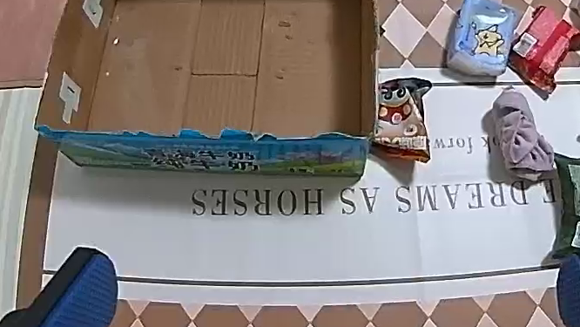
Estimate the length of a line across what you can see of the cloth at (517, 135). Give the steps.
Physical size ≈ 10.4 cm
Edge pixels: (498, 96), (539, 179)
Apparent size = √((539 - 498)² + (179 - 96)²) = 93 px
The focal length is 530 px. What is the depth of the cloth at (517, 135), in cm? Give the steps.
Depth = focal length · physical size / apparent size = 530 · 10.4 / 93 = 59.3 cm
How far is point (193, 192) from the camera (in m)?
0.568
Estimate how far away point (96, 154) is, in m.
0.530
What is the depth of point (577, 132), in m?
0.611
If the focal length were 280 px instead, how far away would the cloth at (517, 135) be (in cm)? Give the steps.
Depth = focal length · physical size / apparent size = 280 · 10.4 / 93 = 31.3 cm
